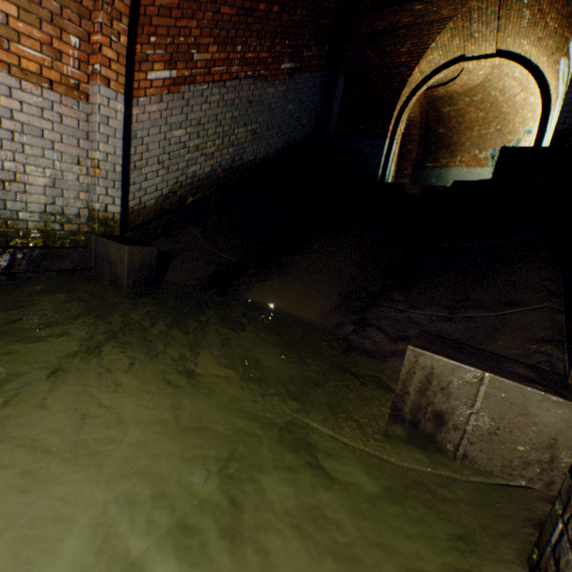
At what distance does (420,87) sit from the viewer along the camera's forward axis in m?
9.98

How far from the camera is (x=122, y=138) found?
3268mm

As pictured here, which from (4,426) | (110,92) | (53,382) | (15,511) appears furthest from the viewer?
(110,92)

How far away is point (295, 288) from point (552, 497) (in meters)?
2.57

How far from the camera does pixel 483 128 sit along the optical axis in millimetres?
12023

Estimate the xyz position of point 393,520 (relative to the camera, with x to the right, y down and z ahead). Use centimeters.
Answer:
(48, 104, 127)

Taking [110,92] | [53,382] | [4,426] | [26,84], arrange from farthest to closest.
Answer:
[110,92], [26,84], [53,382], [4,426]

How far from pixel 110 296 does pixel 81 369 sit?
1.14m

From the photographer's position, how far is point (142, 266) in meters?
3.10

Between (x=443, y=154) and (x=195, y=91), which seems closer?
(x=195, y=91)

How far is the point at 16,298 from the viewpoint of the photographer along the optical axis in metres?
2.66

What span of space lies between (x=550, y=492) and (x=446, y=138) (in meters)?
15.8

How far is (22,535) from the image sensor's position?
1185 mm

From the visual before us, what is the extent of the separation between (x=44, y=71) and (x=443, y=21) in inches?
391

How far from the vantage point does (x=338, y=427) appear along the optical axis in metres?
1.87

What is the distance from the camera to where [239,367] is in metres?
2.52

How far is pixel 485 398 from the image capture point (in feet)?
4.29

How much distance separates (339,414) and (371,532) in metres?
0.74

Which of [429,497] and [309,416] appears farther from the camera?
[309,416]

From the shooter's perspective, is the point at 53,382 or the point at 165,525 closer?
the point at 165,525

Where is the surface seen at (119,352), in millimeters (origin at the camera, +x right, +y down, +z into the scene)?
(-1503, 600, 2578)

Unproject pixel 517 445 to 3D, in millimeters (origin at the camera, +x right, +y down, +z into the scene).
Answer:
(1022, 703, 1260)

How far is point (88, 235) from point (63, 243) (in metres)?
0.26
